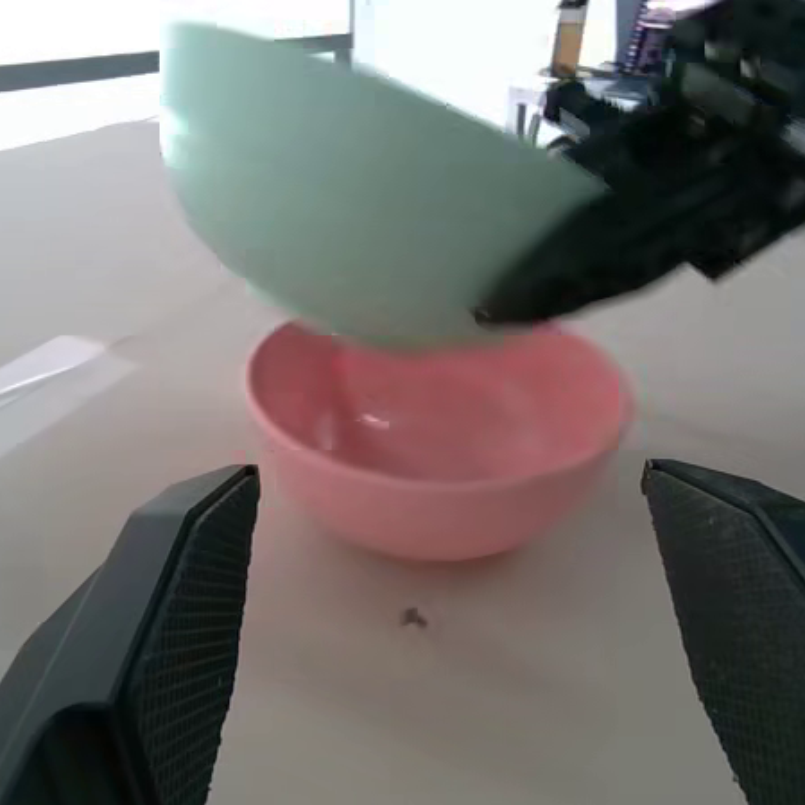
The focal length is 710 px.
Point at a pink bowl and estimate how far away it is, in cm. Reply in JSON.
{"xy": [447, 456], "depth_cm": 30.4}
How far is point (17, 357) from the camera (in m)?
0.392
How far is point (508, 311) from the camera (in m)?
0.174
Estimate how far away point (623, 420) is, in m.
0.239
